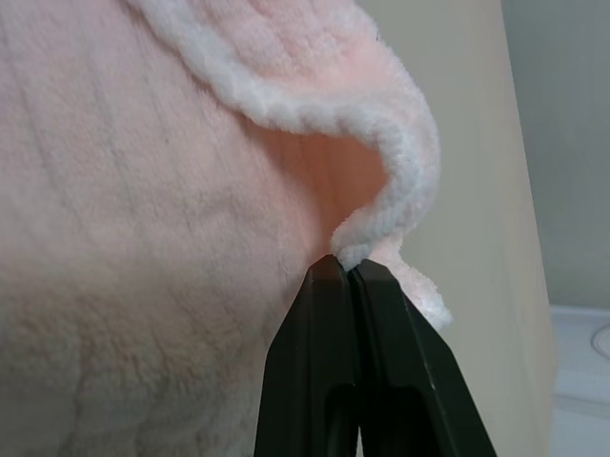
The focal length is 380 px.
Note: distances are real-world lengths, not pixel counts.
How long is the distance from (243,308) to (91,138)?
47mm

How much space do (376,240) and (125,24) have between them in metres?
0.07

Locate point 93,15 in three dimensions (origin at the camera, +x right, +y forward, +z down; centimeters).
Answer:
(-3.7, 6.6, -3.8)

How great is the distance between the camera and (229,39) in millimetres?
81

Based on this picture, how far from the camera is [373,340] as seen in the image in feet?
0.21

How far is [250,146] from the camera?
0.294 ft

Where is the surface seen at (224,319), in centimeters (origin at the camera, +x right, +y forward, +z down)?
(-1.6, 8.2, 2.0)

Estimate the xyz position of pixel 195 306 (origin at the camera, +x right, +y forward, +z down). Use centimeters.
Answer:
(-2.1, 7.7, 1.6)

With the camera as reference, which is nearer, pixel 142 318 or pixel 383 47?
pixel 142 318

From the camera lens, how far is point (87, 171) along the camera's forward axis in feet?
0.22

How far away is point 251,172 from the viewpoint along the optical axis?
0.294ft

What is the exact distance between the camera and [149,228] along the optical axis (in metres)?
0.07

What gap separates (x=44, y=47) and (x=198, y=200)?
0.04 m

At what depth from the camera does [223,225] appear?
0.08 m

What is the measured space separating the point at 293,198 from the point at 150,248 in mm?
40

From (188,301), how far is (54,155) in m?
0.04

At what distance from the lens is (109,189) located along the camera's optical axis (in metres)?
0.07

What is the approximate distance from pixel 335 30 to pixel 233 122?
0.122ft

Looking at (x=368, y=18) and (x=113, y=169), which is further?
(x=368, y=18)

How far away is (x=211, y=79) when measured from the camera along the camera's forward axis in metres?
0.08
